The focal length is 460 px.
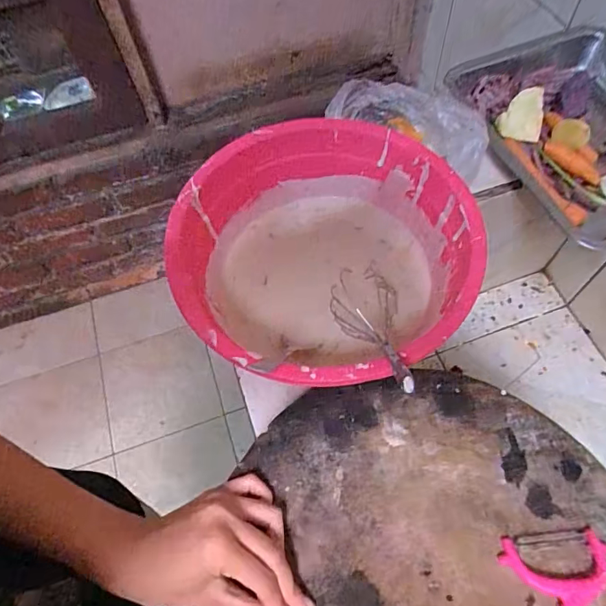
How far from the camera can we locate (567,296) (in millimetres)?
779

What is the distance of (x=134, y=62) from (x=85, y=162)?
254 mm

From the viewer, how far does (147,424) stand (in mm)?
1217

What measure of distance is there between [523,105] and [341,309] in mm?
330

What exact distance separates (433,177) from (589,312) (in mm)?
472

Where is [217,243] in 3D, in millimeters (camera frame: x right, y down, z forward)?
(-86, -60, 468)

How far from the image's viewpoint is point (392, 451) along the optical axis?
0.36m

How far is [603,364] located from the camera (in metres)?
0.73

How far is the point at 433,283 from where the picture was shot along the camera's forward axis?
17.11 inches

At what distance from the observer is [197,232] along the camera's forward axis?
0.42 metres

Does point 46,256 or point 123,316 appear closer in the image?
point 46,256

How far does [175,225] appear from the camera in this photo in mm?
387

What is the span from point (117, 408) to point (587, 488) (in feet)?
3.79

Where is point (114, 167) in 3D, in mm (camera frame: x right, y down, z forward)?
(-420, -302, 1035)

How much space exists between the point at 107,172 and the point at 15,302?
505mm

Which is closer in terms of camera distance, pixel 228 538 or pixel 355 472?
pixel 228 538

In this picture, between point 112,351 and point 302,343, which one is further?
point 112,351

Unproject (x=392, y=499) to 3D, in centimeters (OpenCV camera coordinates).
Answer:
(6.6, 14.5, 34.3)

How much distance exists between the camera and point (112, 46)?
0.85 m

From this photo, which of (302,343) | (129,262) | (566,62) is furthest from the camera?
(129,262)

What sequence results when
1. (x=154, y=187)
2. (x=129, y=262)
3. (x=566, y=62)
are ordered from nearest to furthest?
(x=566, y=62) → (x=154, y=187) → (x=129, y=262)

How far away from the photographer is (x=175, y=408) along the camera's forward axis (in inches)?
48.47

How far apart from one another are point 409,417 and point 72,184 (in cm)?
96.1
